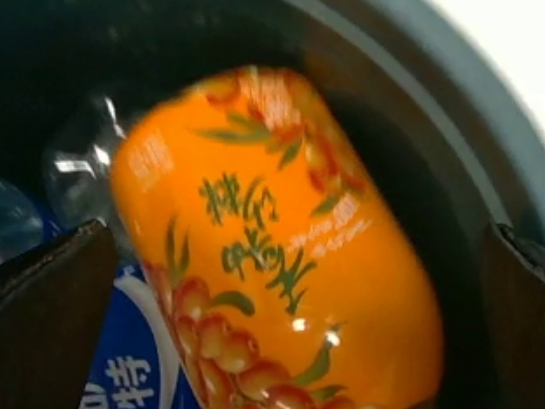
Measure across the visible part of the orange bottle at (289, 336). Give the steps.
True size ≈ 5.9 cm
Edges: (191, 378), (427, 278)
Size in the image = √((427 - 191)² + (378 - 278)²) = 256 px
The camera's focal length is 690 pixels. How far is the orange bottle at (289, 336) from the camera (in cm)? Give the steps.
Distance from the camera = focal length · true size / size in the image = 690 · 5.9 / 256 = 15.9 cm
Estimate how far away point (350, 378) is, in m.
0.144
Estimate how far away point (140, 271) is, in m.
0.177
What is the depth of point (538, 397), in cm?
10.9
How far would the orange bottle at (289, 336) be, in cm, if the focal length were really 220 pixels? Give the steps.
Distance from the camera = focal length · true size / size in the image = 220 · 5.9 / 256 = 5.1 cm
